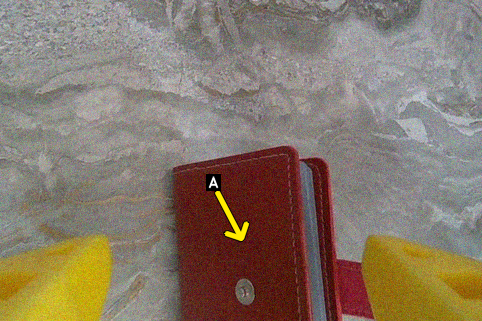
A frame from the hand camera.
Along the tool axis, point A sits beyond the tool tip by 3.2 cm.
